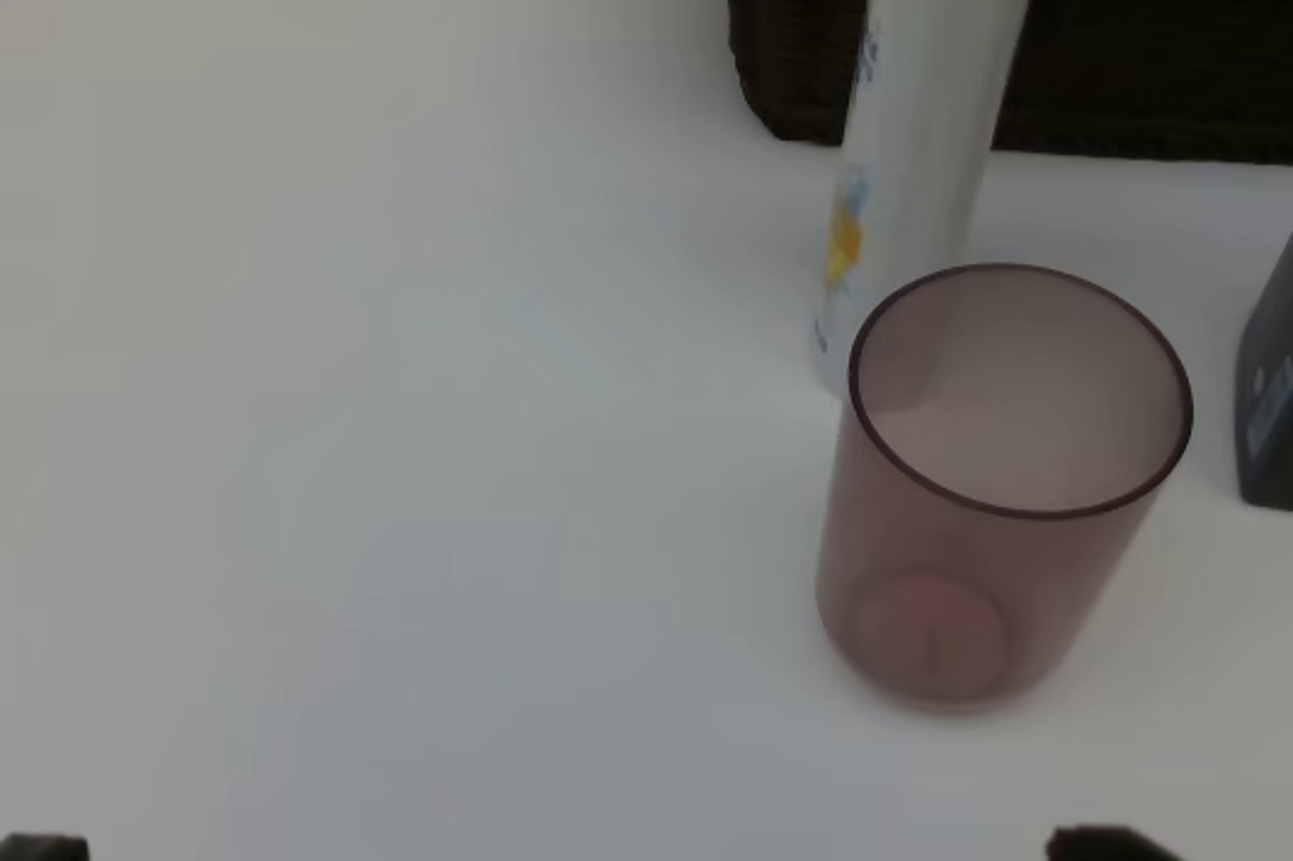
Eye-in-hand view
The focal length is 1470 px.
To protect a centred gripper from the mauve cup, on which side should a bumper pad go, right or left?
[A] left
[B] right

B

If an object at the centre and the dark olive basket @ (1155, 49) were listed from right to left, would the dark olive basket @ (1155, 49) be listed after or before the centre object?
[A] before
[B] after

A

